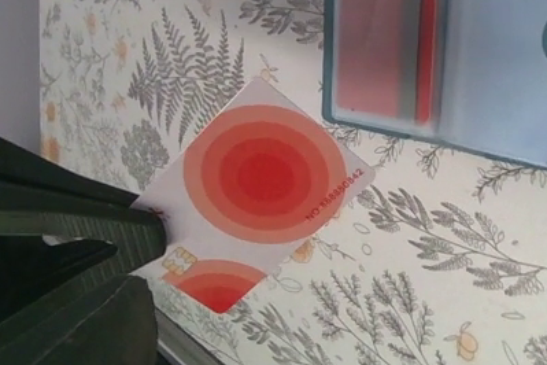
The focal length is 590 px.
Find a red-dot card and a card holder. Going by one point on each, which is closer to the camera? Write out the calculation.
Red-dot card: at (265, 176), depth ≈ 19.1 cm
Card holder: at (495, 45), depth ≈ 23.6 cm
Depths: 19.1 < 23.6
Answer: red-dot card
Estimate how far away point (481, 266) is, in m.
0.265
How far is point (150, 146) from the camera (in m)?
0.457
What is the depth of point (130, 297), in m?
0.087
